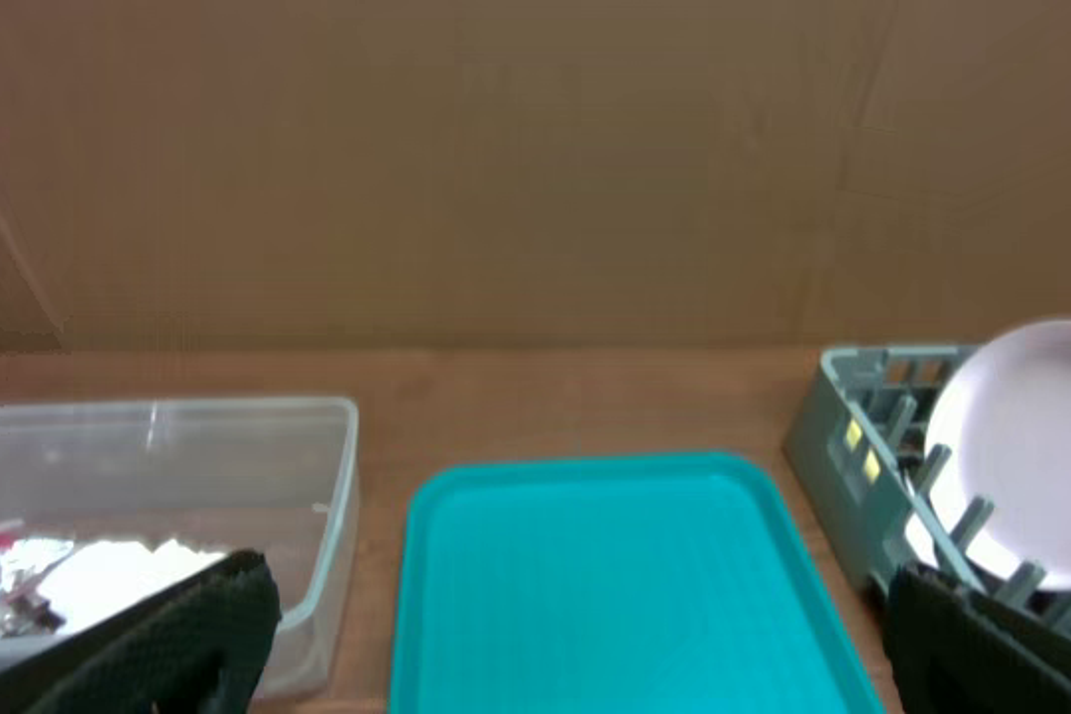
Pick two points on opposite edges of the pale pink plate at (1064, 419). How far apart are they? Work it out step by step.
True size ≈ 17.9 cm
Edge pixels: (1065, 322), (1065, 588)
Size in pixels = 588 − 322 = 266 px
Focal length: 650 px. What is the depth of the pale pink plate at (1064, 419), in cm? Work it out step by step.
Distance from the camera = focal length × true size / size in pixels = 650 × 17.9 / 266 = 43.7 cm
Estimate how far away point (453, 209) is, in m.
0.612
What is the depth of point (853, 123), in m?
0.594
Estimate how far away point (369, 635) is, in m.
0.435
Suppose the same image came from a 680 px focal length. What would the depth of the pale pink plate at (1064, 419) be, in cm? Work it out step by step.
Distance from the camera = focal length × true size / size in pixels = 680 × 17.9 / 266 = 45.8 cm
